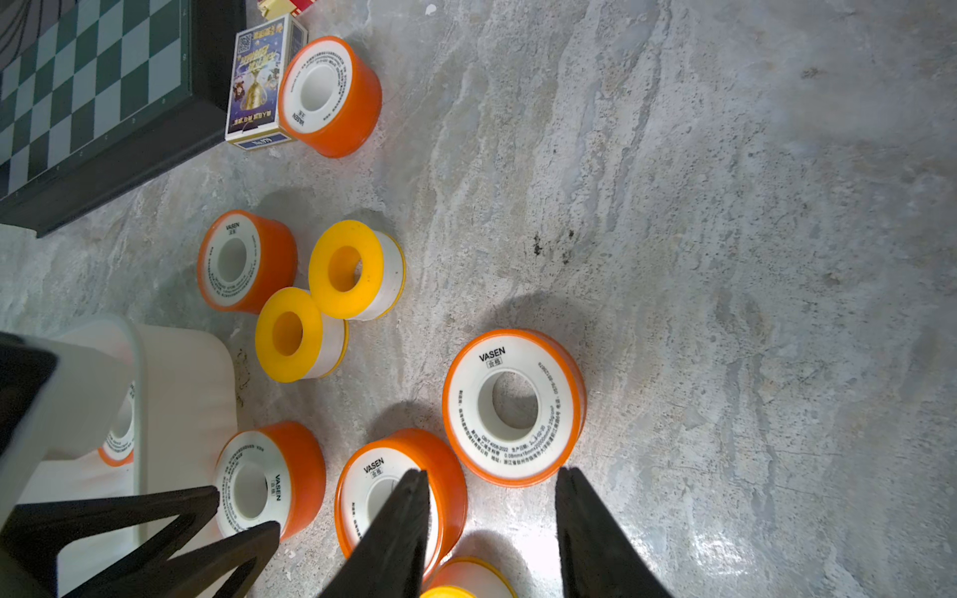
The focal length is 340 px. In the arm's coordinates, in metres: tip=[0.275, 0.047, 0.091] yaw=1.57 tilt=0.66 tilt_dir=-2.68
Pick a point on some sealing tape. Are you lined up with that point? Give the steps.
Sealing tape: pixel (513, 457)
Spot straight below the gripper: (531, 430)
Offset right in the image ≈ -0.009 m
Offset up in the image ≈ -0.012 m
Image right, in the arm's axes = (cos(yaw), sin(yaw)) = (cos(1.57), sin(1.57)) = (0.001, 1.000)
Image up, in the arm's axes = (-sin(yaw), cos(yaw)) = (-1.000, 0.001)
Move = offset right × image right + offset up × image up = -0.009 × (0.001, 1.000) + (-0.012) × (-1.000, 0.001) = (0.012, -0.009) m
New position = tip + move = (0.275, 0.047) + (0.012, -0.009) = (0.287, 0.038) m
Length of the move = √(0.012² + (-0.009)²) = 0.015 m
Lined up (within 0.02 m)? 0.015 < 0.02, so yes
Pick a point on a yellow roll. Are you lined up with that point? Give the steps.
Yellow roll: pixel (300, 339)
Spot straight below the gripper: (531, 430)
Offset right in the image ≈ -0.162 m
Offset up in the image ≈ 0.038 m
Image right, in the arm's axes = (cos(yaw), sin(yaw)) = (cos(1.57), sin(1.57)) = (0.001, 1.000)
Image up, in the arm's axes = (-sin(yaw), cos(yaw)) = (-1.000, 0.001)
Move = offset right × image right + offset up × image up = -0.162 × (0.001, 1.000) + 0.038 × (-1.000, 0.001) = (-0.038, -0.162) m
New position = tip + move = (0.275, 0.047) + (-0.038, -0.162) = (0.237, -0.115) m
Length of the move = √((-0.038)² + (-0.162)²) = 0.166 m
Lined up (within 0.02 m)? 0.166 ≥ 0.02, so no
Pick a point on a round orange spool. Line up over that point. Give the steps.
Round orange spool: pixel (330, 92)
Spot straight below the gripper: (531, 430)
Offset right in the image ≈ -0.140 m
Offset up in the image ≈ 0.195 m
Image right, in the arm's axes = (cos(yaw), sin(yaw)) = (cos(1.57), sin(1.57)) = (0.001, 1.000)
Image up, in the arm's axes = (-sin(yaw), cos(yaw)) = (-1.000, 0.001)
Move = offset right × image right + offset up × image up = -0.140 × (0.001, 1.000) + 0.195 × (-1.000, 0.001) = (-0.195, -0.140) m
New position = tip + move = (0.275, 0.047) + (-0.195, -0.140) = (0.080, -0.093) m
Length of the move = √((-0.195)² + (-0.140)²) = 0.240 m
Lined up before the move (within 0.02 m)? 0.240 ≥ 0.02, so no
